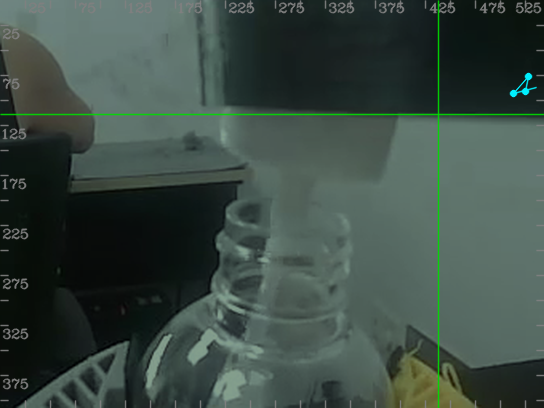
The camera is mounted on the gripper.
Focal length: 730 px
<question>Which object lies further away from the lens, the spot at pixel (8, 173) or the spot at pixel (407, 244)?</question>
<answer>I'd go with the spot at pixel (407, 244).</answer>
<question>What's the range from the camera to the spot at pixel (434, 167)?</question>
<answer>1.39 metres or so.</answer>
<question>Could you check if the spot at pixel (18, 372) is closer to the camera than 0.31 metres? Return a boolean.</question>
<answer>false</answer>
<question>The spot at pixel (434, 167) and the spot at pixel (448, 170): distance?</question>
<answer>They're about 0.04 metres apart.</answer>
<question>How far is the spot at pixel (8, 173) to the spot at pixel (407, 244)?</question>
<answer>Estimated: 1.00 metres.</answer>
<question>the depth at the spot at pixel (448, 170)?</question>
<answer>The spot at pixel (448, 170) sits about 1.35 metres away.</answer>
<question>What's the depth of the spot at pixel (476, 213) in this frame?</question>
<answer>Around 1.29 metres.</answer>
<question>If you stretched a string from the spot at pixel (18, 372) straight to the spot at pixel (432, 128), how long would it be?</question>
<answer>Around 0.94 metres, point to point.</answer>
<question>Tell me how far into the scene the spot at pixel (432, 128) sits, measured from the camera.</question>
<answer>About 1.39 metres from the camera.</answer>
